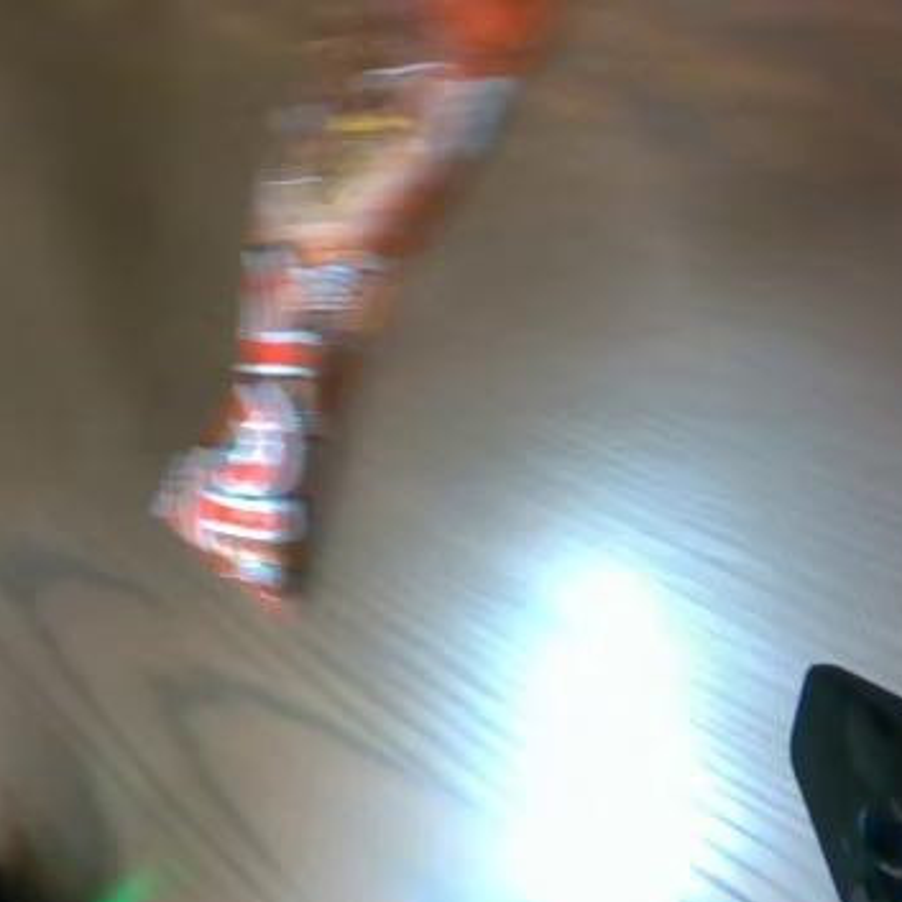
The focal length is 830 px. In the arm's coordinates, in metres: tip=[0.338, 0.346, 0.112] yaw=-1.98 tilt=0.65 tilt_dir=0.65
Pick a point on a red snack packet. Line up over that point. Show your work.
Red snack packet: at (422, 65)
Spot straight below the gripper: (642, 554)
Error right in the image ≈ -0.050 m
Error up in the image ≈ 0.113 m
Image right, in the arm's axes = (cos(yaw), sin(yaw)) = (cos(-1.98), sin(-1.98)) = (-0.398, -0.917)
Image up, in the arm's axes = (-sin(yaw), cos(yaw)) = (0.917, -0.398)
Move = error right · image right + error up · image up = -0.050 · (-0.398, -0.917) + 0.113 · (0.917, -0.398) = (0.124, 0.001) m
New position = tip + move = (0.338, 0.346) + (0.124, 0.001) = (0.462, 0.347) m
Length of the move = √(0.124² + 0.001²) = 0.124 m
Lined up before the move (within 0.02 m)? 0.124 ≥ 0.02, so no
